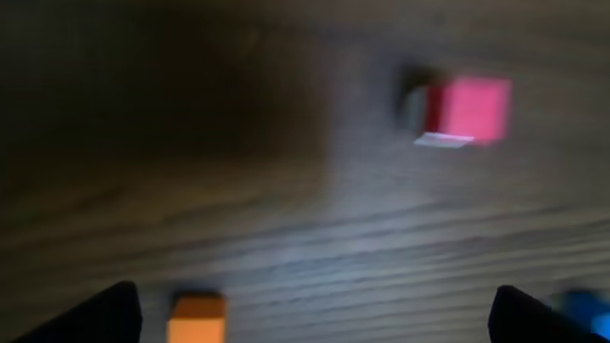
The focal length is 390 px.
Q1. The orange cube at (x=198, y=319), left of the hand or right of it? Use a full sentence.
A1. Relative to the gripper, the orange cube at (x=198, y=319) is on the left.

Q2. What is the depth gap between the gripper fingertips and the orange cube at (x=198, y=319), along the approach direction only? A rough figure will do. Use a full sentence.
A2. Ignoring sideways offset, the orange cube at (x=198, y=319) is ahead of the fingertips along the gripper's axis by 6 cm.

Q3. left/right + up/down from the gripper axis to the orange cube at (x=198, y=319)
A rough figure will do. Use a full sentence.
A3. The in-plane displacement from the gripper axis to the orange cube at (x=198, y=319) amounts to 5 cm left and 7 cm down.

